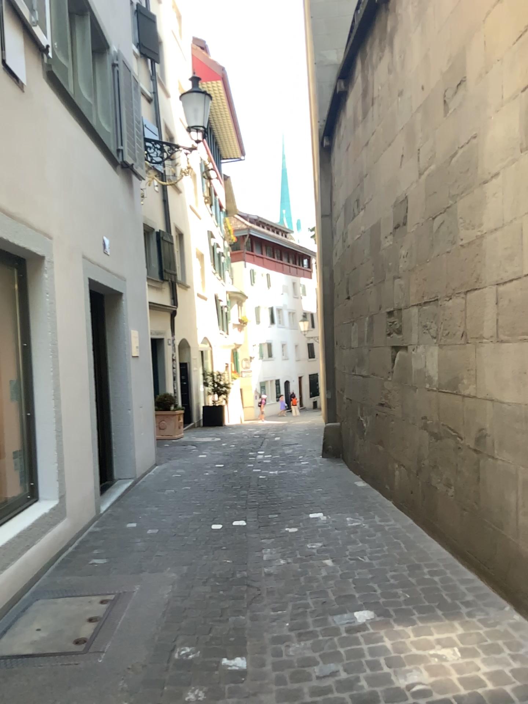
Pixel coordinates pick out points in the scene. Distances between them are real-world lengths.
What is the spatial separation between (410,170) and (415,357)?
54.9 inches

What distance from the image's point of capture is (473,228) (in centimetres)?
320

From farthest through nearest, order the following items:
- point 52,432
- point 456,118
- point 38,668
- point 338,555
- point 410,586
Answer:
point 52,432
point 338,555
point 456,118
point 410,586
point 38,668

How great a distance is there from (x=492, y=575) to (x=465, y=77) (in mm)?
2729

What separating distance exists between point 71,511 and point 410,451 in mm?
2542

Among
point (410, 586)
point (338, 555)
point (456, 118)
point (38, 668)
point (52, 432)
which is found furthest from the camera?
point (52, 432)

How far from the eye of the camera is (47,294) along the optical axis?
4090 mm

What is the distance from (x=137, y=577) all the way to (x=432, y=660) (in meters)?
1.85

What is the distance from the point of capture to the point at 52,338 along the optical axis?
162 inches

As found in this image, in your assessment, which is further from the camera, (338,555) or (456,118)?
(338,555)

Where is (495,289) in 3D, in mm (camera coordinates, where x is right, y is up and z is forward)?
(1154, 307, 2939)

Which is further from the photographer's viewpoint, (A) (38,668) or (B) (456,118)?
(B) (456,118)

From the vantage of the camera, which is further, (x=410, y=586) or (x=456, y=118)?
(x=456, y=118)

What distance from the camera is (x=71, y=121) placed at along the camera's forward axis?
4.95m

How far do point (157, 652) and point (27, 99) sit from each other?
344cm

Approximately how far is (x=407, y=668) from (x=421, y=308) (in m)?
2.46

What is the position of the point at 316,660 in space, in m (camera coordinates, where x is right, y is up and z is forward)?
(0.22, -1.33, 2.52)

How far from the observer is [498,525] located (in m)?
2.94

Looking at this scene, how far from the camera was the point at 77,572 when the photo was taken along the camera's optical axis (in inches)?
145

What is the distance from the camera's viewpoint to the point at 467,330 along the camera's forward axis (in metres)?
3.31

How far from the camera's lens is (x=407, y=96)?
445 centimetres

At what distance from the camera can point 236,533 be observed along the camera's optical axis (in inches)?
175

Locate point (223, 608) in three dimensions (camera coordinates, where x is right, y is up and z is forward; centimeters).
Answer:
(-23, -137, 312)
